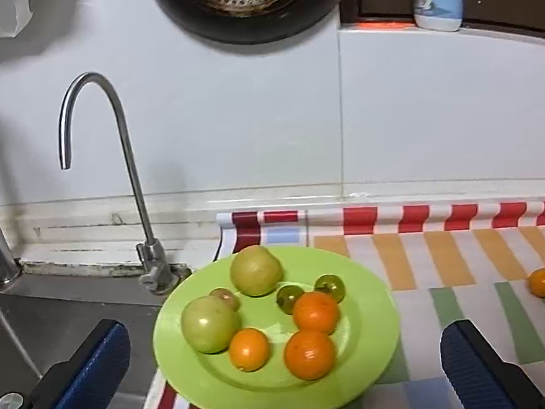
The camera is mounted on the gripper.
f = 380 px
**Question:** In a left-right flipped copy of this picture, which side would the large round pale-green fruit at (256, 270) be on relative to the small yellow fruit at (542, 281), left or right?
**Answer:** Right.

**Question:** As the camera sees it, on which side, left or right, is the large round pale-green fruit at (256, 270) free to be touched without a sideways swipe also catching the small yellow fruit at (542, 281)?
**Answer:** Left.

